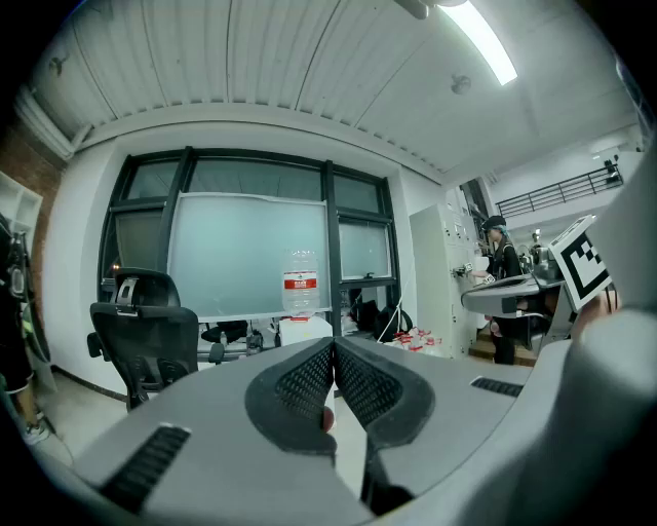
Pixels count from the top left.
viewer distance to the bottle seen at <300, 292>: 87.1 cm
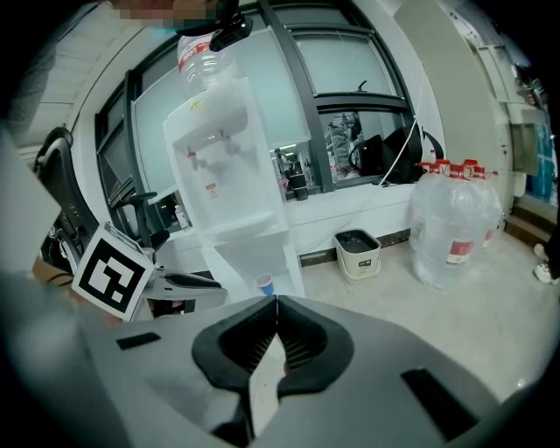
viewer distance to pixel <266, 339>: 8.9 cm
